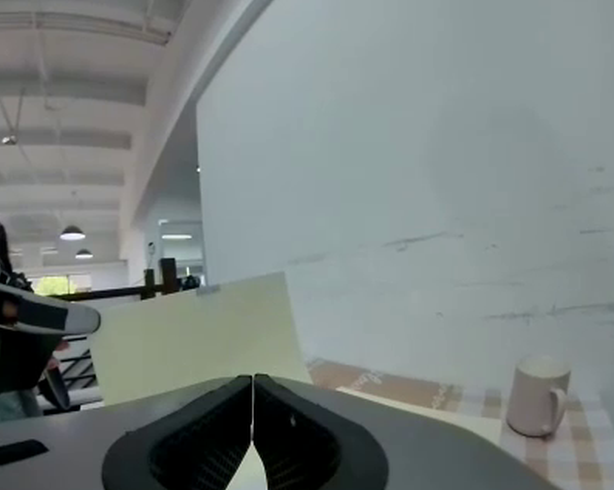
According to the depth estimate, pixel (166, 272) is 1.97 m from the camera.
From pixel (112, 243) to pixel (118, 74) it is 3.77 m.
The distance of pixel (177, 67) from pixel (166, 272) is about 1.85 m.
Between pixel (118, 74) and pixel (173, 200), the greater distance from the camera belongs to pixel (173, 200).
